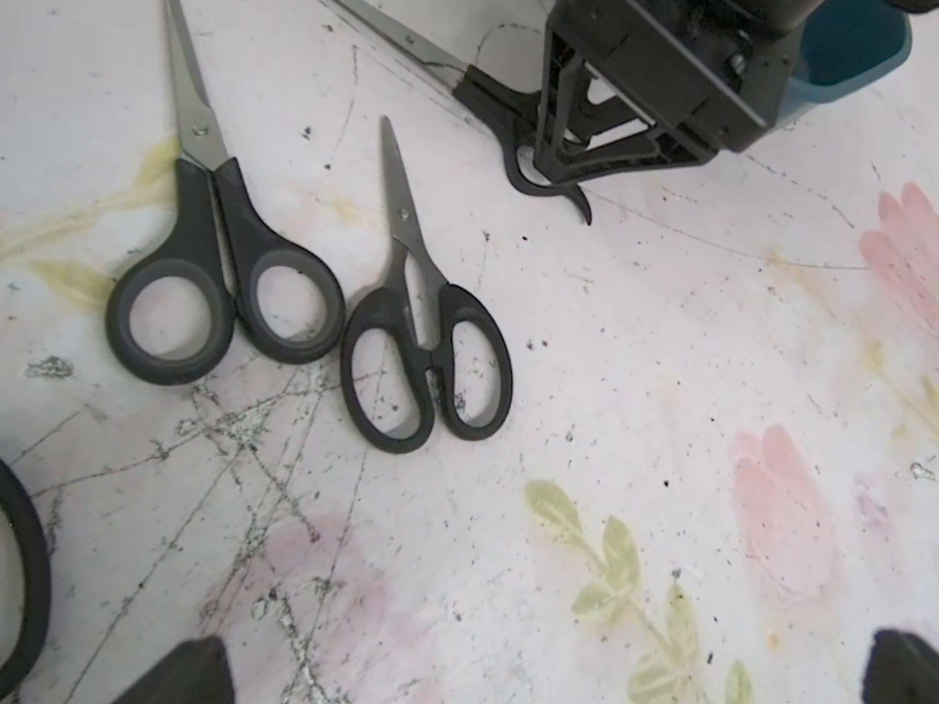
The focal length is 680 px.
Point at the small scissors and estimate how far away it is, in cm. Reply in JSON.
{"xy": [383, 311], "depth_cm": 22.6}
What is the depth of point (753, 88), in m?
0.18
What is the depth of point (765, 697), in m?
0.25
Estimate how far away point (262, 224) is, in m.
0.21
